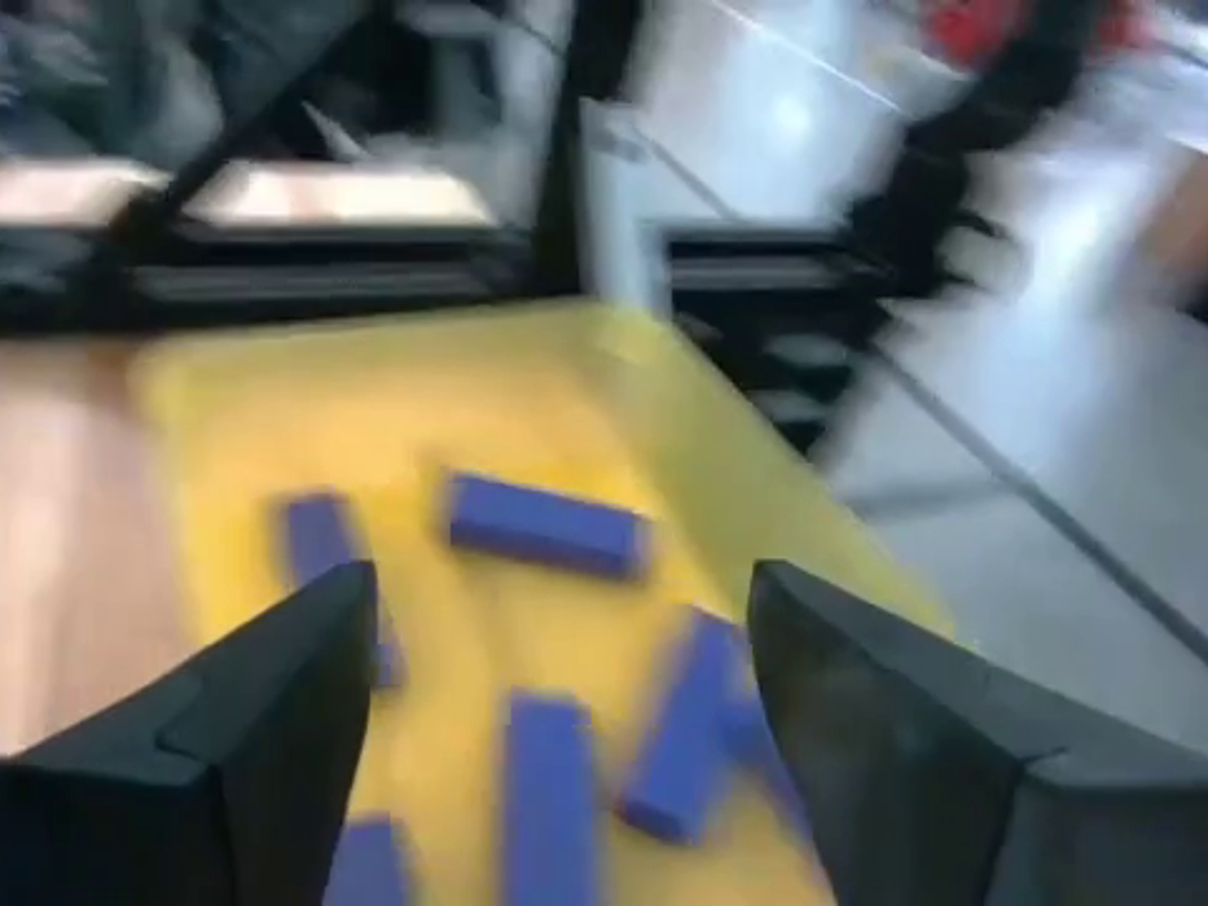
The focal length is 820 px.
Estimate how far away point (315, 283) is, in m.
0.395
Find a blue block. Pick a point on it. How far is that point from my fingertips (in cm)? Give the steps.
Where the fingertips would meet: pixel (571, 602), depth ≈ 11.0 cm
Blue block: pixel (549, 783), depth ≈ 22.2 cm
Forward = object depth − fingertip depth = 22.2 − 11.0 = 11.2 cm
Right of the fingertips ≈ 0.5 cm
Down from the fingertips ≈ 6.9 cm
Distance = √(forward² + right² + down²) = √(11.2² + 0.5² + 6.9²) = 13.2 cm
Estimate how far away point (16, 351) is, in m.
0.350
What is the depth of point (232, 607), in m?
0.266
